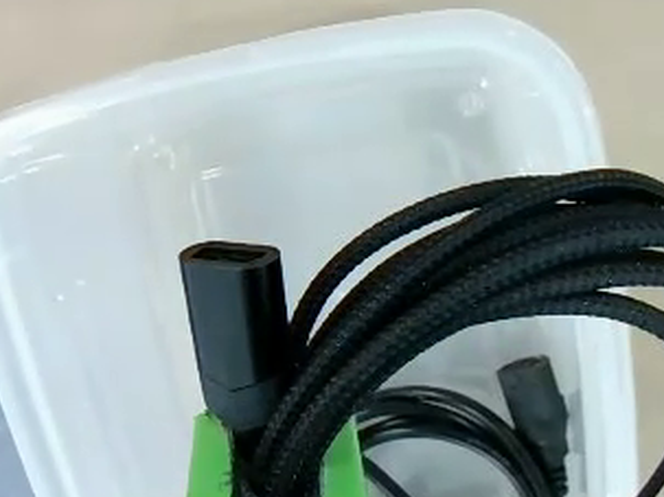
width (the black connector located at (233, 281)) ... 0.6 in
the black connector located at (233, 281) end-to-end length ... 1.3 in
